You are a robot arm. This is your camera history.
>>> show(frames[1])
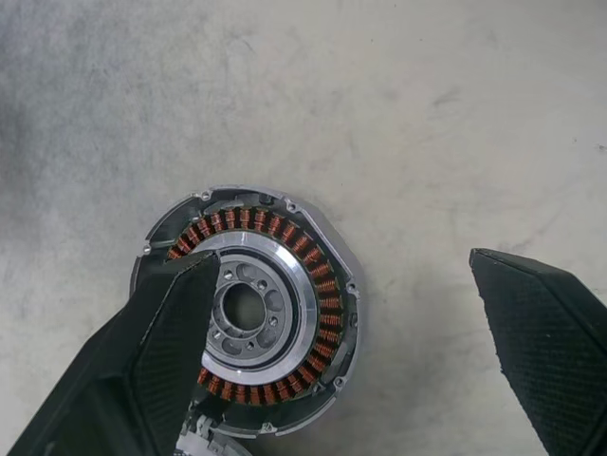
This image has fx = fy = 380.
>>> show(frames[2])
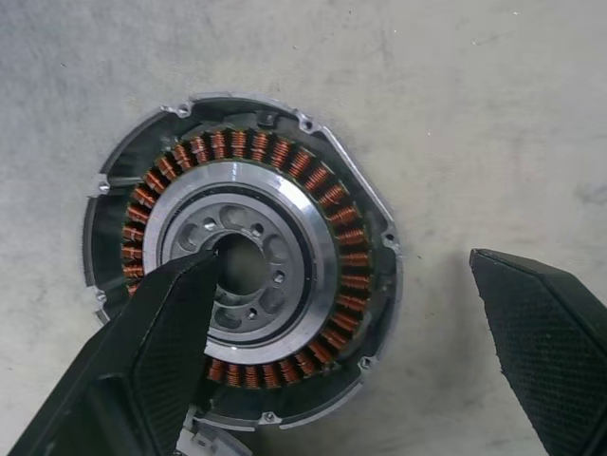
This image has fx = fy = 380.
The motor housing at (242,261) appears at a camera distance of eleven centimetres.
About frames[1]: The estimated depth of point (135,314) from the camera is six centimetres.
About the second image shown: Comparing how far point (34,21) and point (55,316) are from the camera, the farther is point (55,316).
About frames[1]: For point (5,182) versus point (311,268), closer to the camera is point (311,268).
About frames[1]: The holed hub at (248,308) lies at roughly fourteen centimetres from the camera.
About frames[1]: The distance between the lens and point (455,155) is thirteen centimetres.
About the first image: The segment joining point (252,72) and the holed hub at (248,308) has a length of nine centimetres.
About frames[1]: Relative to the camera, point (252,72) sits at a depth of fifteen centimetres.
